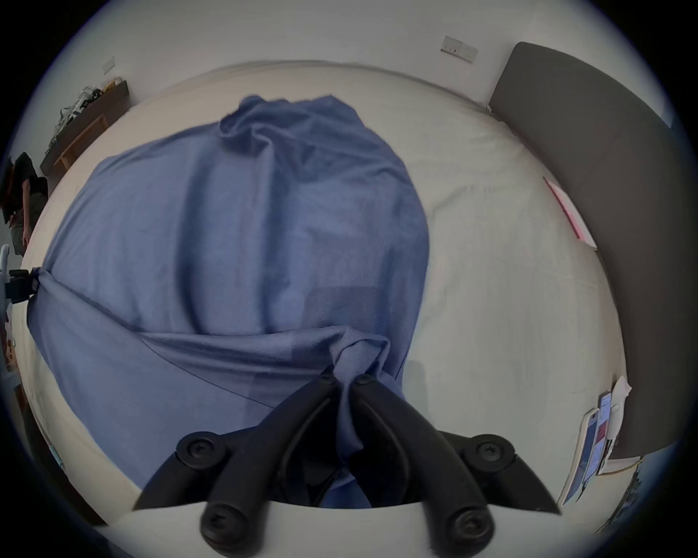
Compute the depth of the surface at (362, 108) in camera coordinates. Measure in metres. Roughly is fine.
approximately 0.29 metres
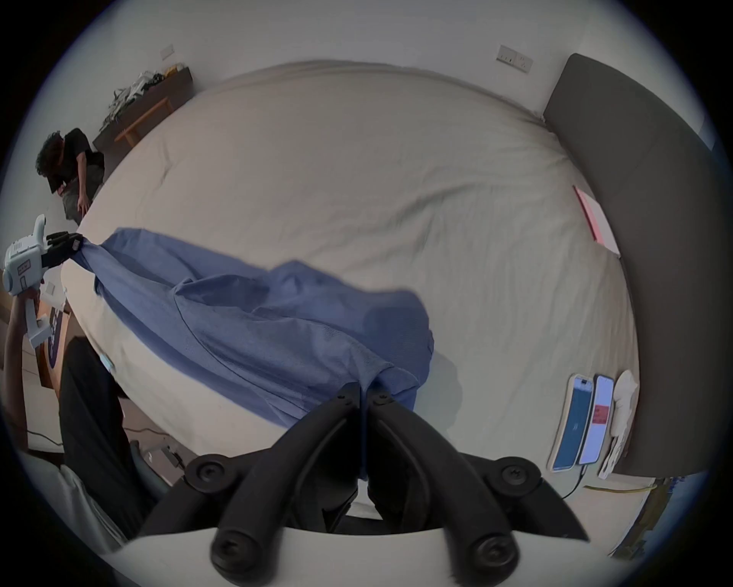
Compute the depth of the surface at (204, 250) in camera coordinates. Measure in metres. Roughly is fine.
approximately 0.27 metres
